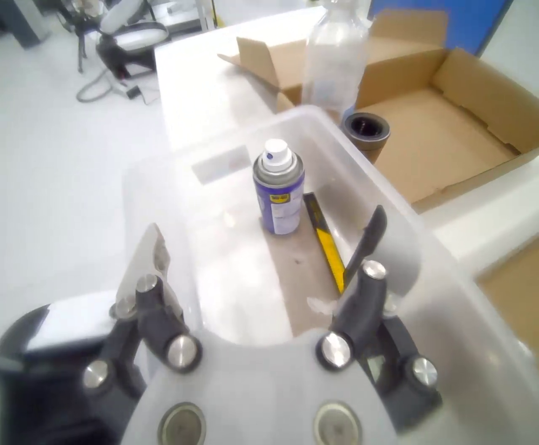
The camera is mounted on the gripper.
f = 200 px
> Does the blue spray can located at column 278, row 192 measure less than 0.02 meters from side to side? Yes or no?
no
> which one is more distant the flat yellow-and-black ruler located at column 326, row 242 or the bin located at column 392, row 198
flat yellow-and-black ruler
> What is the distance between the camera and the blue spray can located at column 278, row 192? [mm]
165
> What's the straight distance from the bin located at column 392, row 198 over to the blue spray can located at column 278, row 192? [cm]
8.4
